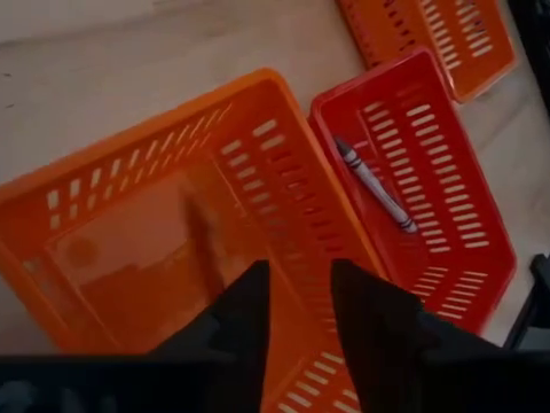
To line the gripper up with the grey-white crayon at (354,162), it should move 4.2 cm right and 0.4 cm up.
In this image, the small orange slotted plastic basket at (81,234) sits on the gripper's left.
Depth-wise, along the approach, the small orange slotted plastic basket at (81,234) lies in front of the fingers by 4.4 cm.
